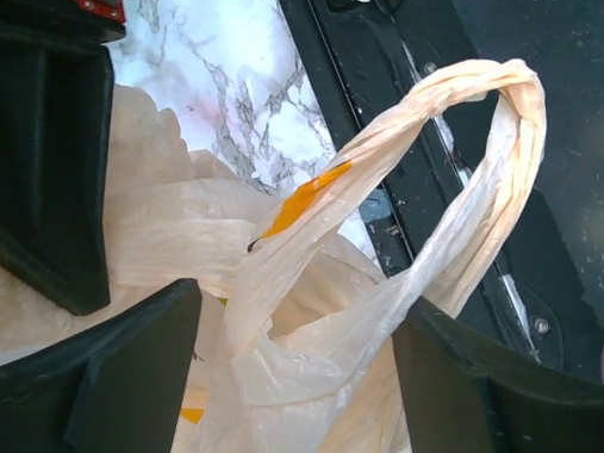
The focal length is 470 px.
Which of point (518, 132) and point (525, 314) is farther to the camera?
point (525, 314)

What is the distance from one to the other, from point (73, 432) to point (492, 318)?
0.37 metres

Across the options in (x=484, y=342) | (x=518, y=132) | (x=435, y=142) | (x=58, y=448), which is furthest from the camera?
(x=435, y=142)

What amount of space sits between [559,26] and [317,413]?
0.44 metres

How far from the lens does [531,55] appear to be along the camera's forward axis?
42.4cm

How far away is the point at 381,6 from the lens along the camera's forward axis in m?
0.43

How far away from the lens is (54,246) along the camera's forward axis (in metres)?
0.13

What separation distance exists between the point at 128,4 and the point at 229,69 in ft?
0.37

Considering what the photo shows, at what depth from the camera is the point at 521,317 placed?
0.38m

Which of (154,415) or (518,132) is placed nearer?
(154,415)

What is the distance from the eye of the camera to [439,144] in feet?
1.34

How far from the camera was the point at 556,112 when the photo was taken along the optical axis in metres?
0.41

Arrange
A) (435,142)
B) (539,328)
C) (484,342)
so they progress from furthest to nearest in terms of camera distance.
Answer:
1. (435,142)
2. (539,328)
3. (484,342)

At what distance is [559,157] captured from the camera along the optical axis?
0.41 meters

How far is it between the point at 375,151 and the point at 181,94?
317 millimetres

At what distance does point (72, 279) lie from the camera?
139 millimetres

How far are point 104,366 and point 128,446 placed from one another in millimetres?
23

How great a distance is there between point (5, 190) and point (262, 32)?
0.35 m

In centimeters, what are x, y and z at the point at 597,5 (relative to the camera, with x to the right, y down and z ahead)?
(27.6, -20.7, 43.4)

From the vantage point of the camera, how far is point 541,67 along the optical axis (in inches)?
16.61

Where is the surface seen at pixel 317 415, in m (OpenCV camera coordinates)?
(0.005, 0.058, 0.142)

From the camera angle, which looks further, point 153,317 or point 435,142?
point 435,142

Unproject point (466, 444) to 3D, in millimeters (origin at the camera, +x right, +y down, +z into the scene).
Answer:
(28, 37, 77)
